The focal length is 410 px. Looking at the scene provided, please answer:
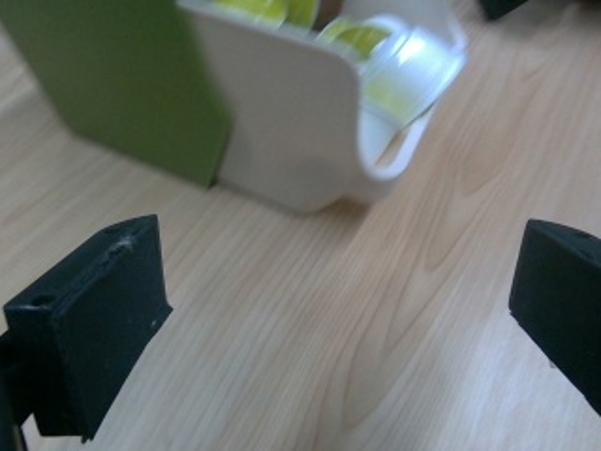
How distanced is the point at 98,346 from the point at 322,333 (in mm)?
135

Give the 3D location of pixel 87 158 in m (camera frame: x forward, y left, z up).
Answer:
(0.263, 0.139, 0.043)

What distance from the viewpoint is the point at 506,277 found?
20.6 cm

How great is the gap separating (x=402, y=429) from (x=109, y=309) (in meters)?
0.142

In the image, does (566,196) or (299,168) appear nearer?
(299,168)

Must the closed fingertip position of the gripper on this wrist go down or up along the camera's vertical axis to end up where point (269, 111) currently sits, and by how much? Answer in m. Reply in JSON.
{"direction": "up", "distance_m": 0.055}

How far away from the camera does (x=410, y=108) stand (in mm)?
198

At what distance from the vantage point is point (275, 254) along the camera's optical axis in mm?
218

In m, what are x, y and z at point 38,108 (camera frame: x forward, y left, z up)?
(0.294, 0.192, 0.086)

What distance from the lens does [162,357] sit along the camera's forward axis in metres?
0.189

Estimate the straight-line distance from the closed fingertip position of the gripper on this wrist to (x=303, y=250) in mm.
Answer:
106

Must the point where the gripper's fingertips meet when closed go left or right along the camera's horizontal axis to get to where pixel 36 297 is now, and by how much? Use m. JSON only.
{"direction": "left", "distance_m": 0.050}

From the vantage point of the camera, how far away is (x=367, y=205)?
23.3 cm

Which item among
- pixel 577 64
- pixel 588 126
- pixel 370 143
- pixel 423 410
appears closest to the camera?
pixel 423 410

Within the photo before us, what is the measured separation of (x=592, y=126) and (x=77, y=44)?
0.310 metres

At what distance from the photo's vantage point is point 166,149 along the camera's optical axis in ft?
0.760

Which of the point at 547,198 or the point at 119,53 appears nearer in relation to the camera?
the point at 119,53

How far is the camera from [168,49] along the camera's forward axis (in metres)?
0.170

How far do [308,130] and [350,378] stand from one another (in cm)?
11.0

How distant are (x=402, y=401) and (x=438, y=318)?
0.141ft

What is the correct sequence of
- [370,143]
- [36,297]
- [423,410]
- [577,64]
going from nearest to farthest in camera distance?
[36,297]
[423,410]
[370,143]
[577,64]

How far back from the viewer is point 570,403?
0.172m

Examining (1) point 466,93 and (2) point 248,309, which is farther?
(1) point 466,93

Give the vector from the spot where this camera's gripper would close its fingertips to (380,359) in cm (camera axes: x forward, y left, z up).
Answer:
(7.2, -2.6, -5.5)

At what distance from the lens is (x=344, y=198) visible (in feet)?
0.777

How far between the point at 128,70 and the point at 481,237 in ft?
0.652

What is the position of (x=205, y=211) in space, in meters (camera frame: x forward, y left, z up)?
(0.235, 0.055, 0.008)
